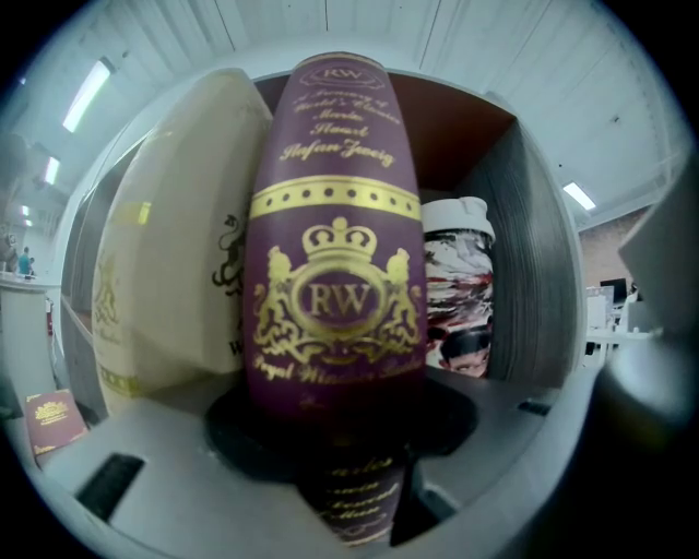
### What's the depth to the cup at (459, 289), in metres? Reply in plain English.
From where the picture was taken, the cup at (459, 289) is about 0.094 m away.

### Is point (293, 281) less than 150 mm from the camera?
yep

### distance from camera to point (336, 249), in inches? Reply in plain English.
Point (336, 249) sits 2.5 in from the camera.

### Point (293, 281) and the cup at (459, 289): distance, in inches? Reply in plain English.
Point (293, 281) and the cup at (459, 289) are 3.9 in apart.

